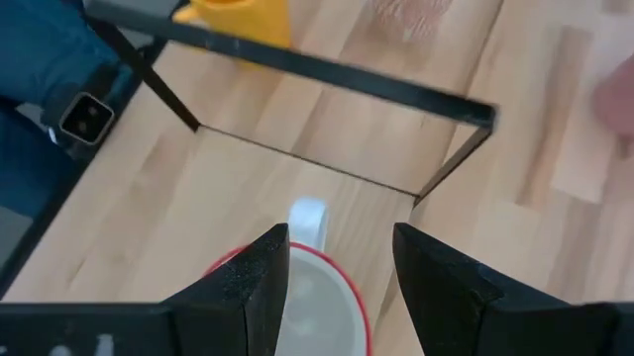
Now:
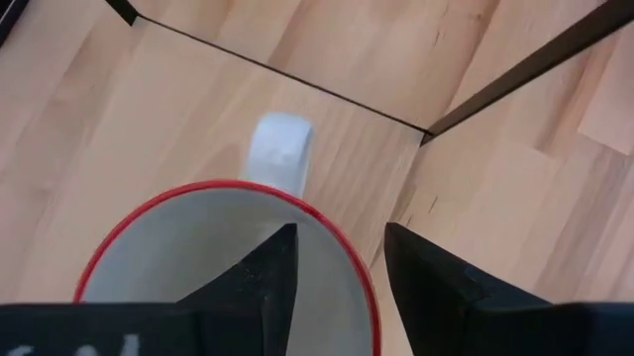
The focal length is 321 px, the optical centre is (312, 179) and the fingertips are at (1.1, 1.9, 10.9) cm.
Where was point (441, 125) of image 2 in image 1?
[426, 189]
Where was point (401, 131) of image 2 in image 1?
[398, 197]
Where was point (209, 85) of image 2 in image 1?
[251, 172]
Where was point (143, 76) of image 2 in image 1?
[203, 168]
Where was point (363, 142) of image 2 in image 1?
[368, 208]
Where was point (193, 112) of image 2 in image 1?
[239, 192]
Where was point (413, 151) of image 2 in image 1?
[408, 212]
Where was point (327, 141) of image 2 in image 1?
[341, 208]
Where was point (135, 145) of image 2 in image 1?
[197, 219]
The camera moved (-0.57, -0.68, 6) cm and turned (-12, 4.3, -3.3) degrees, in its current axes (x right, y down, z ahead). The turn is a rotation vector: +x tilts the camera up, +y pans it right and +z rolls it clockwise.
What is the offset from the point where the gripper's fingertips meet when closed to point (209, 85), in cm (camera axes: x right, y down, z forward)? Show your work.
Match in image 1: (251, 172)
Lens distortion: small
With the camera's turn undone = (251, 172) rotated by (12, -4.3, 3.3) degrees = (226, 98)
Disparity in x = 226 - 209 = 17 px
Pixels from centre = 226 - 312 = -86 px
Depth = (focal length · move right - pixels from centre · move ahead) / disparity = (321 · (-0.57) - (-86) · 6) / 17 = (-182.97 - (-516)) / 17 = 333.03 / 17 = 19.6 cm
Right of the camera = (x - centre x) · depth / focal length = (209 - 312) · 19.6 / 321 = -6.3 cm
Down from the camera = (y - centre y) · depth / focal length = (85 - 179) · 19.6 / 321 = -5.7 cm
From the fingertips = (right, down, depth) - fingertips = (-6.3, -5.7, 19.6) - (1.1, 1.9, 10.9) = (-7.4, -7.6, 8.7) cm
Between the fingers? no
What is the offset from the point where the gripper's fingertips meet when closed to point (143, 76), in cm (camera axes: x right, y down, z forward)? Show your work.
Match in image 1: (203, 168)
Lens distortion: small
With the camera's turn undone = (203, 168) rotated by (12, -4.3, 3.3) degrees = (174, 90)
Disparity in x = 174 - 143 = 31 px
Pixels from centre = 174 - 312 = -138 px
Depth = (focal length · move right - pixels from centre · move ahead) / disparity = (321 · (-0.57) - (-138) · 6) / 31 = (-182.97 - (-828)) / 31 = 645.03 / 31 = 20.8 cm
Right of the camera ≈ -11.1 cm
Down from the camera ≈ -6.7 cm
From the fingertips = (right, down, depth) - fingertips = (-11.1, -6.7, 20.8) - (1.1, 1.9, 10.9) = (-12.2, -8.6, 9.9) cm
Between the fingers? no
